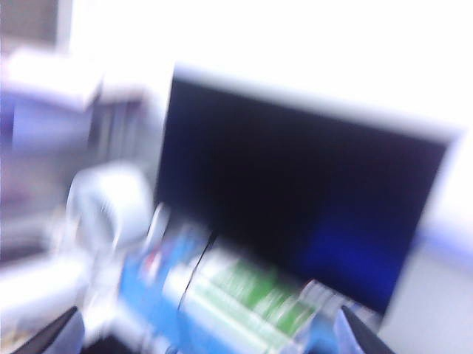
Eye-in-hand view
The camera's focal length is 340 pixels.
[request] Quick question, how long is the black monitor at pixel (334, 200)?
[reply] 52.3 centimeters
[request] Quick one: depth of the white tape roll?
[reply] 77.4 centimeters
